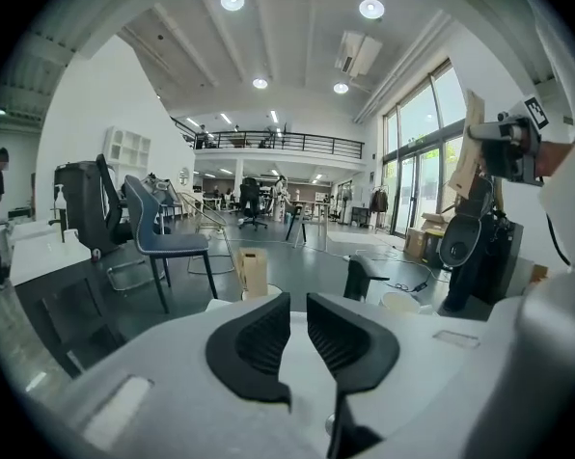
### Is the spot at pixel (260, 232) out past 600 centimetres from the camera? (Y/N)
N

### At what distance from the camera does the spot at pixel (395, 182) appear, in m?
Around 3.844 metres.

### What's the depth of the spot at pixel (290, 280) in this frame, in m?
Around 1.345 metres.

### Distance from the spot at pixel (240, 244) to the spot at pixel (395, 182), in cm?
That's roughly 481.1 centimetres.

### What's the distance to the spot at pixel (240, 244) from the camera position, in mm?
It's 2232 millimetres away.

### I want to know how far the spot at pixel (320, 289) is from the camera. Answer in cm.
Roughly 120.5 centimetres.

